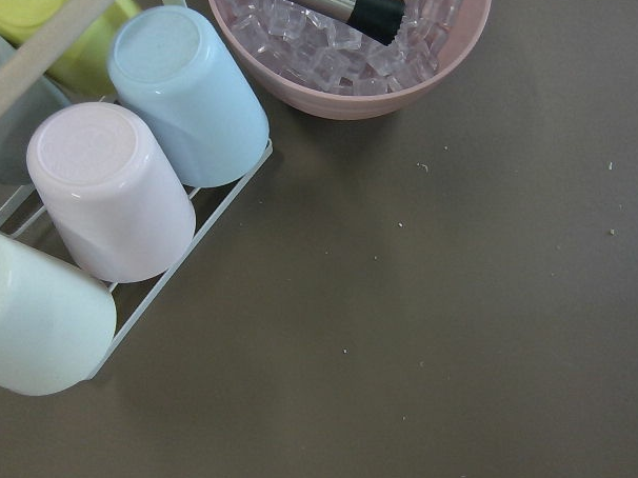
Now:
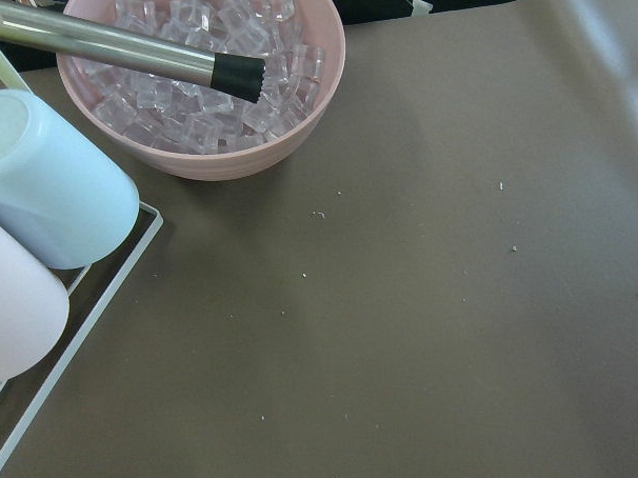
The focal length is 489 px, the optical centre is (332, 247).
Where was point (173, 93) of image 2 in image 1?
[305, 23]
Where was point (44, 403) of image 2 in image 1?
[151, 304]
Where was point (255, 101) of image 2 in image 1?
[386, 44]
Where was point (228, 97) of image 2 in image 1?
[359, 35]
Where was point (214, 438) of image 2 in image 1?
[299, 361]
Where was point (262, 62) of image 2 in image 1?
[403, 4]
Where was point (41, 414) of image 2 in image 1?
[148, 313]
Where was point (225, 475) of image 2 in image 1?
[305, 395]
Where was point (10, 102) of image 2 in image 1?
[181, 21]
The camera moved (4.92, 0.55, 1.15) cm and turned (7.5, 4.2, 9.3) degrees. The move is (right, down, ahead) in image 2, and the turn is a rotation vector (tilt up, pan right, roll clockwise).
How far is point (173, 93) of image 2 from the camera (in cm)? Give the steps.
In image 1: (305, 23)
Lens distortion: small
Corrected for the turn = (305, 23) rotated by (-7.5, -4.2, -9.3) degrees = (242, 104)
Disparity in x = 242 - 173 = 69 px
Pixels from centre = 242 - 332 = -90 px
Depth = (focal length * move right - pixels from centre * move ahead) / disparity = (489 * 4.92 - (-90) * 1.15) / 69 = (2405.88 - (-103.5)) / 69 = 2509.38 / 69 = 36.4 cm
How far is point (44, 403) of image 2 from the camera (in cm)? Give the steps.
In image 1: (151, 304)
Lens distortion: small
Corrected for the turn = (151, 304) rotated by (-7.5, -4.2, -9.3) degrees = (121, 406)
Disparity in x = 121 - 44 = 77 px
Pixels from centre = 121 - 332 = -211 px
Depth = (focal length * move right - pixels from centre * move ahead) / disparity = (489 * 4.92 - (-211) * 1.15) / 77 = (2405.88 - (-242.65)) / 77 = 2648.53 / 77 = 34.4 cm
